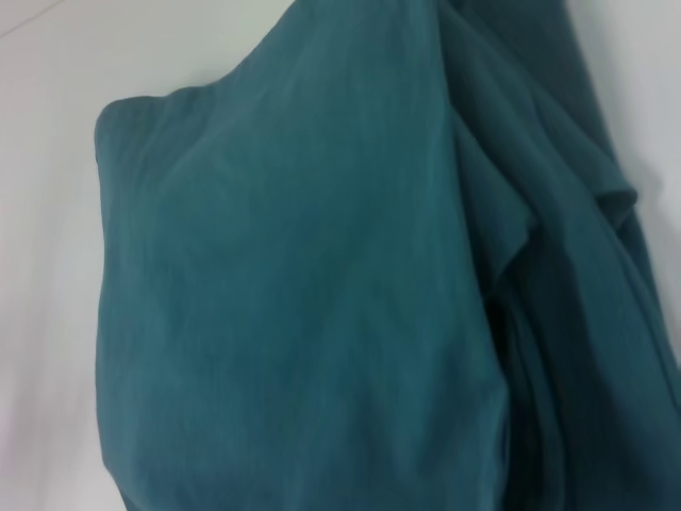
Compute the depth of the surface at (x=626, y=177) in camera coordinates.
It's roughly 222 mm from the lens.

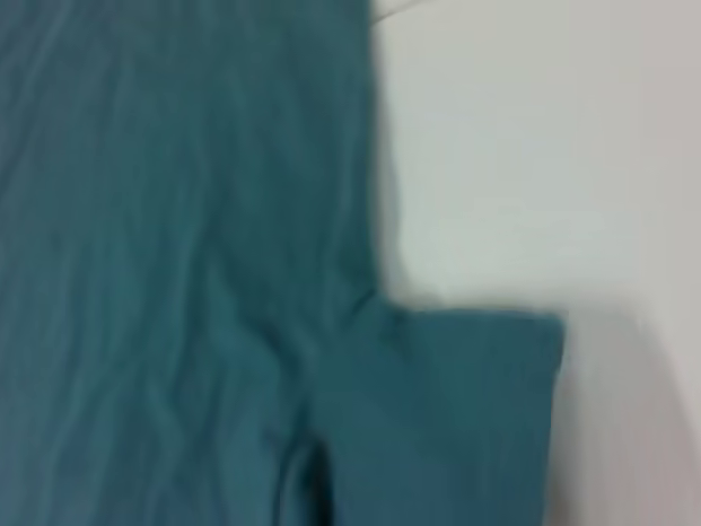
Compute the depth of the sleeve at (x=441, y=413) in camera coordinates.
It's roughly 243 mm from the lens.

